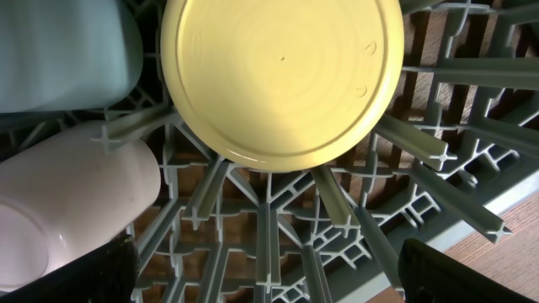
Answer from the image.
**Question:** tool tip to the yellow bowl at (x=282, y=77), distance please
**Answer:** The fingertips are 6.6 centimetres from the yellow bowl at (x=282, y=77).

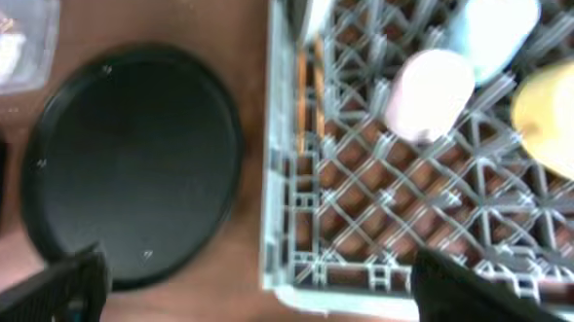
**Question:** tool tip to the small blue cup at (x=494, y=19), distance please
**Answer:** The fingertips are 31.3 centimetres from the small blue cup at (x=494, y=19).

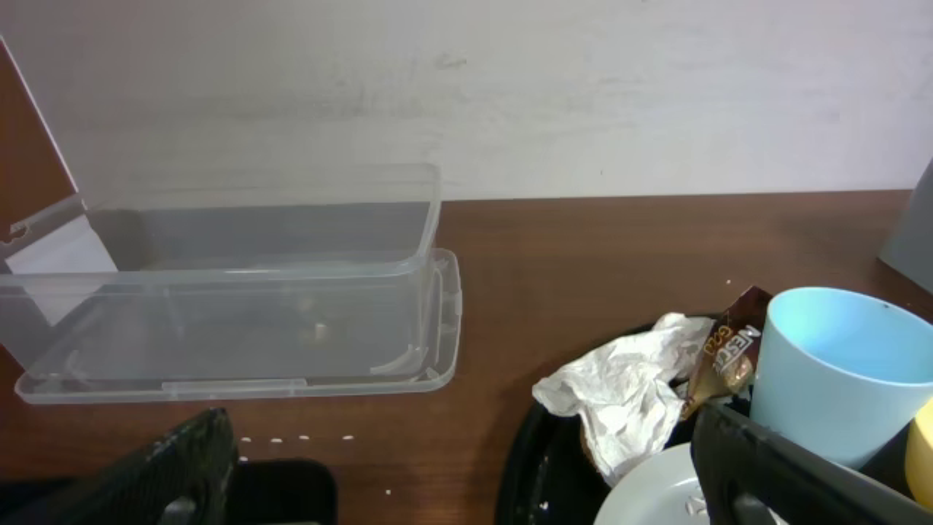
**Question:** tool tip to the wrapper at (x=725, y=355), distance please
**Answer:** The fingertips are 25.7 centimetres from the wrapper at (x=725, y=355).

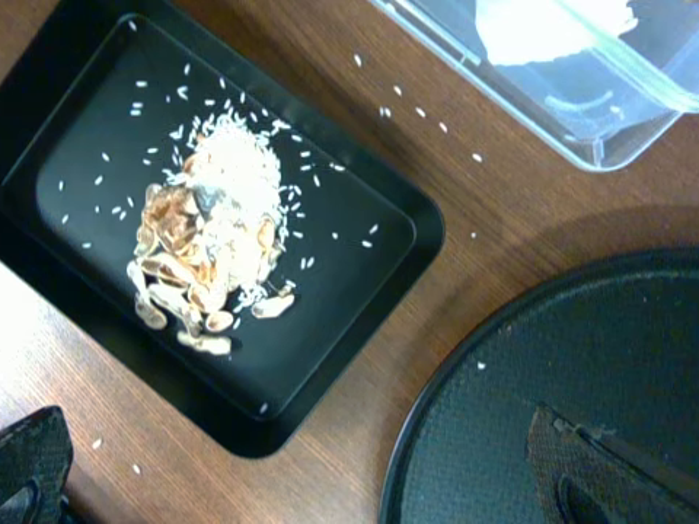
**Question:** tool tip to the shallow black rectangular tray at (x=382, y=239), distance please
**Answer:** The fingertips are 22.1 centimetres from the shallow black rectangular tray at (x=382, y=239).

